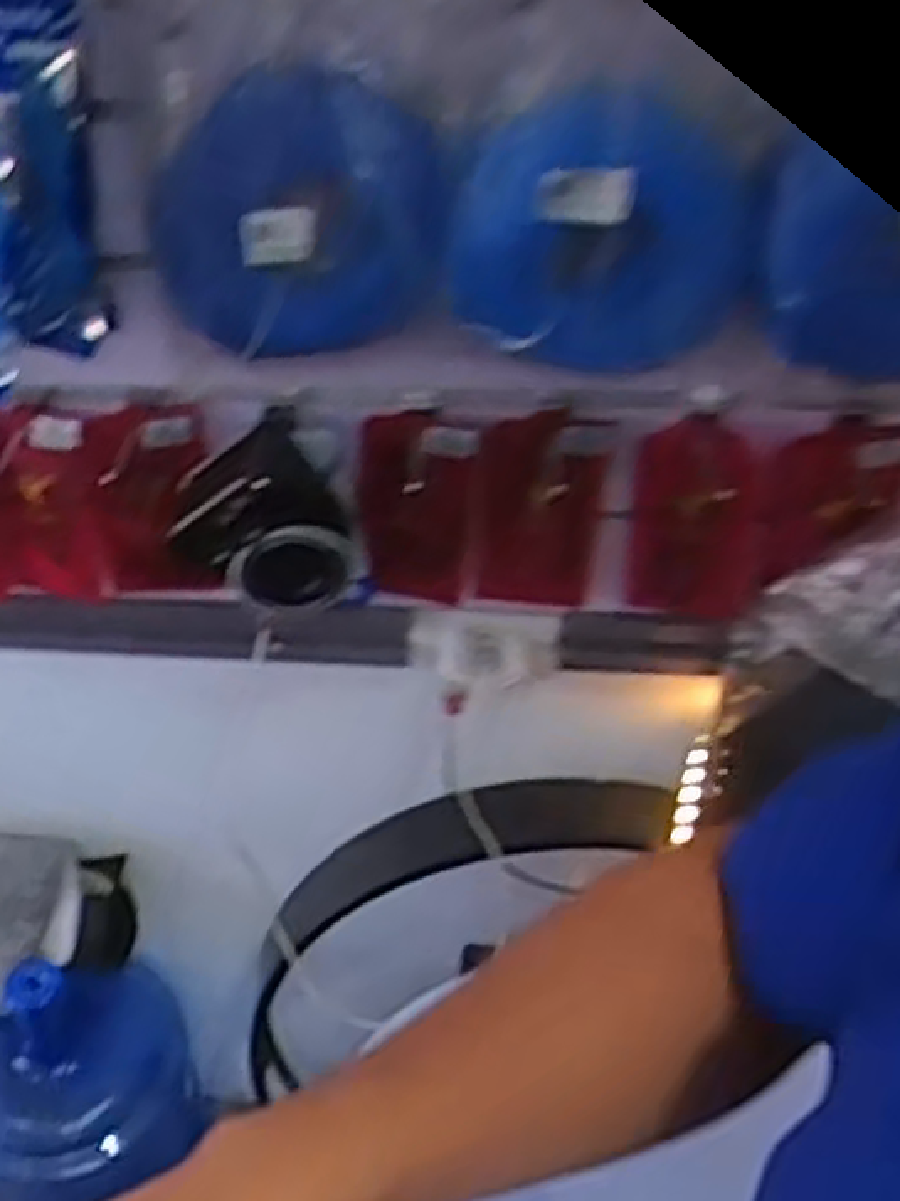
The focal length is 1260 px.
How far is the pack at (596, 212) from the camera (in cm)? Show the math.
Edges: (450, 234), (748, 234)
Actual span ≈ 18.5 cm
Span in pixels = 748 - 450 = 298 px
Distance from the camera = focal length × actual span / span in pixels = 1260 × 18.5 / 298 = 78.2 cm
